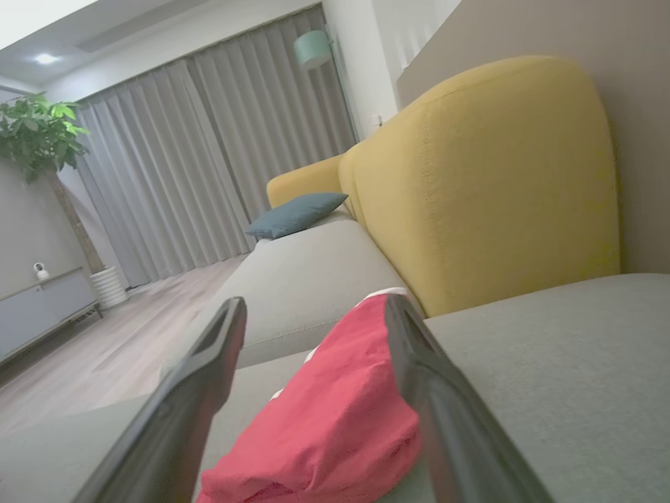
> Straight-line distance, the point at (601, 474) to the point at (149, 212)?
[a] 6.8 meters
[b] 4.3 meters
b
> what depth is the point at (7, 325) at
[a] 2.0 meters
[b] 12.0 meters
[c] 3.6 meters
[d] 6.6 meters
a
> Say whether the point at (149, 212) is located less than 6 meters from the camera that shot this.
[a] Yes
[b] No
a
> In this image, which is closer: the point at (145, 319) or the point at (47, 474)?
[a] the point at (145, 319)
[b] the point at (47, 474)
b
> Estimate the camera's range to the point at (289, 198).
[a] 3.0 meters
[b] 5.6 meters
a
